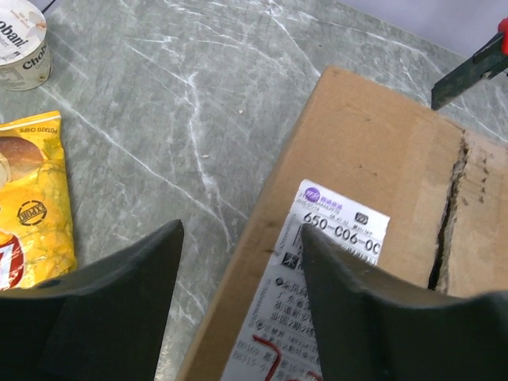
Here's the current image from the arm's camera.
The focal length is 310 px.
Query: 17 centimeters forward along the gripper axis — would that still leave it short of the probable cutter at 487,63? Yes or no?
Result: no
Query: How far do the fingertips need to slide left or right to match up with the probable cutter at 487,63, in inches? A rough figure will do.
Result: 5 inches to the right, more or less.
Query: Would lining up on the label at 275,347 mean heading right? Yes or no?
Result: yes
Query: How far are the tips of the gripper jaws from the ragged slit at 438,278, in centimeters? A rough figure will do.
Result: 10 centimeters from the fingertips.
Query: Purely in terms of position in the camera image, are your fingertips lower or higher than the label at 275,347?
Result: The fingertips are higher in the camera image.
